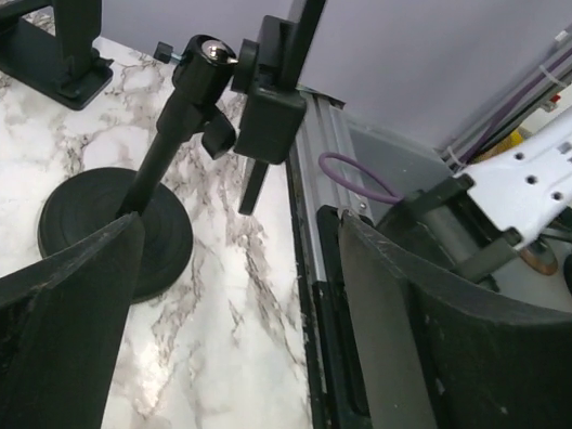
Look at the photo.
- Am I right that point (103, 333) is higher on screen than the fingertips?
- no
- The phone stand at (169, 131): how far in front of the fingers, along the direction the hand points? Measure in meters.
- roughly 0.087 m
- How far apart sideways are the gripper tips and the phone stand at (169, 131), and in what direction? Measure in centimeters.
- left: 4.2 cm
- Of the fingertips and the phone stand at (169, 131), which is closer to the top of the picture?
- the phone stand at (169, 131)
